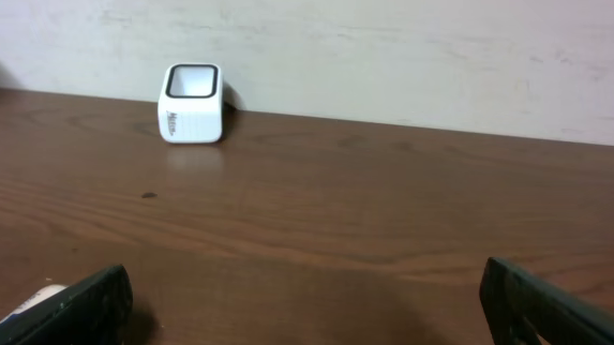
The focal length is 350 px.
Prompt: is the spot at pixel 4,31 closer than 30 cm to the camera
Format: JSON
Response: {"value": false}

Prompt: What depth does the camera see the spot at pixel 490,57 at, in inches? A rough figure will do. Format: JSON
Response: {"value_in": 20}

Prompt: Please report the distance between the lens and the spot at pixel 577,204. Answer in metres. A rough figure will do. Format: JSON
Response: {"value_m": 0.42}

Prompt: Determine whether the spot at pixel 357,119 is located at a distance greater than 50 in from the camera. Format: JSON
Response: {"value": false}

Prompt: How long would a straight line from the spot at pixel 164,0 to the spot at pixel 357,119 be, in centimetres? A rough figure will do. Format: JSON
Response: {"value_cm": 36}

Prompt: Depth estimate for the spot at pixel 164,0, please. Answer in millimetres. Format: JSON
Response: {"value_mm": 525}

